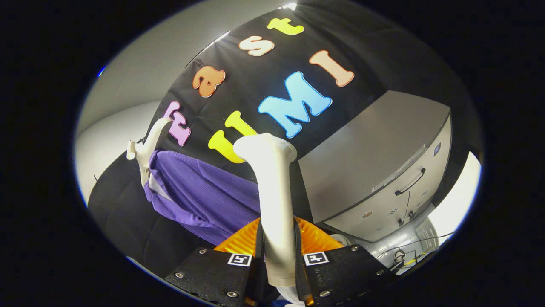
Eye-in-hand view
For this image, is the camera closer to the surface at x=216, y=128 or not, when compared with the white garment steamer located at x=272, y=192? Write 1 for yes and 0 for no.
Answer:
0
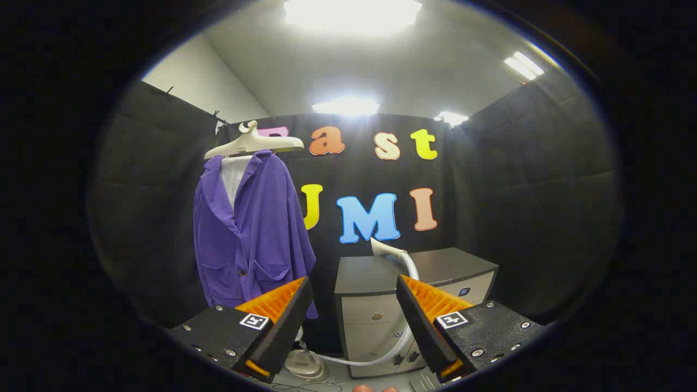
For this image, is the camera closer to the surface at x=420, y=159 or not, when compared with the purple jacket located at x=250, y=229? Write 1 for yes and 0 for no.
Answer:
0
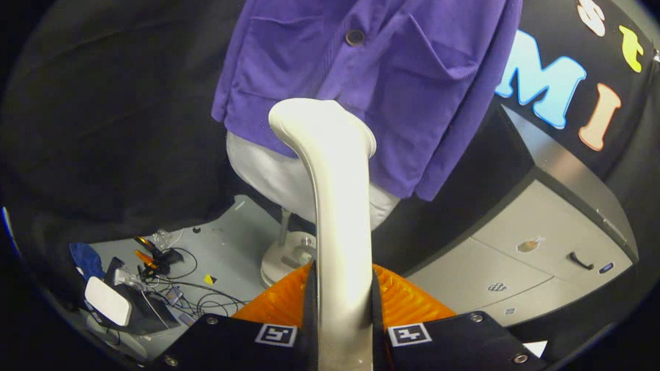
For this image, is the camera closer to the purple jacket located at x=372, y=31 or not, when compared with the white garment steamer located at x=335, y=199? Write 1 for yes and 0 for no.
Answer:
0
